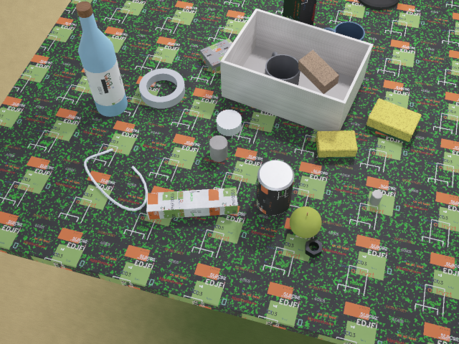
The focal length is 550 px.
<question>Depth estimate for the cylinder at [218, 148], please. In metres, please.</question>
<answer>That's 1.21 m.</answer>
<question>What's the depth of the sponge at [393, 120] in this frame in metres?</question>
<answer>About 1.26 m from the camera.</answer>
<question>What's the depth to the box at [191, 203] in metres?</question>
<answer>The box at [191, 203] sits about 1.15 m away.</answer>
